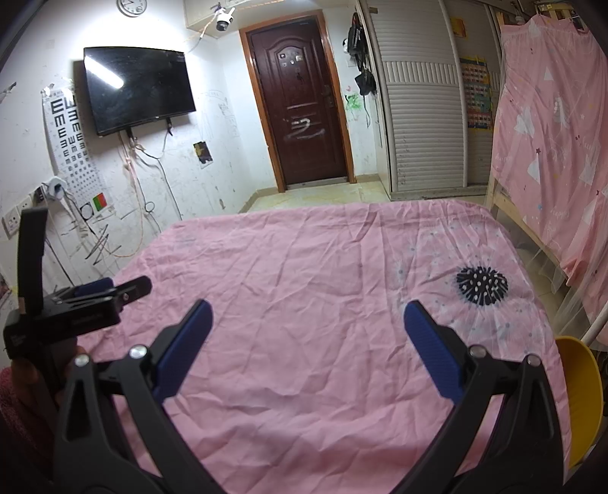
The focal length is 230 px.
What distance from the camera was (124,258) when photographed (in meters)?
0.937

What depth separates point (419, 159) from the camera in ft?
5.842

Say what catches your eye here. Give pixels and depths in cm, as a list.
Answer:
- pink sheet (304, 304): 20.4 cm

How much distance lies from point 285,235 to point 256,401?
8.54 inches

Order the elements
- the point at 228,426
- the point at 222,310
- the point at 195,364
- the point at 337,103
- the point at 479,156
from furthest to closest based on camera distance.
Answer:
1. the point at 337,103
2. the point at 479,156
3. the point at 222,310
4. the point at 195,364
5. the point at 228,426

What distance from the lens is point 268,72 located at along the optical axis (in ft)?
6.837

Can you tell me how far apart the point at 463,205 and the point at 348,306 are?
0.731 feet

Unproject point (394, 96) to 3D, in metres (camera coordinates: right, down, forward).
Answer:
(0.692, -1.144, 1.521)

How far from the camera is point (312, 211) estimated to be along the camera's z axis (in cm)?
34.0

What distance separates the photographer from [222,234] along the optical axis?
0.354 meters

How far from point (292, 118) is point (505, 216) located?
2.298m

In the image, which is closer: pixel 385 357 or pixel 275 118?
pixel 385 357

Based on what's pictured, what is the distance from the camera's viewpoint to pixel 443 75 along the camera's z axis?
1327 mm

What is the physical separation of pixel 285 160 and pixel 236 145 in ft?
2.000

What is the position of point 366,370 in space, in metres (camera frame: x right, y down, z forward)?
(0.040, 0.088, 0.137)

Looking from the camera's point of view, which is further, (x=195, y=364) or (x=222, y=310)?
(x=222, y=310)

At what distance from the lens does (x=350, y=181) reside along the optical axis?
101.49 inches

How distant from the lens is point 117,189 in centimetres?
90.6
